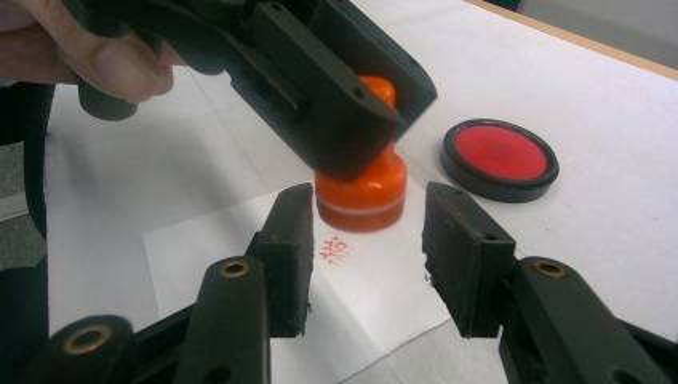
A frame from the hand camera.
**Question:** how far away is the spot at pixel (374, 18) from the spot at pixel (314, 119)
1. 22.9 cm 2. 38.1 cm
**Answer:** 2

**Question:** how far away is the spot at pixel (299, 165) from the spot at pixel (560, 208)
1. 29.3 cm 2. 15.4 cm
**Answer:** 2

**Question:** how far away is the spot at pixel (227, 240) from the spot at pixel (186, 189)
1. 10.0 cm 2. 4.7 cm
**Answer:** 2

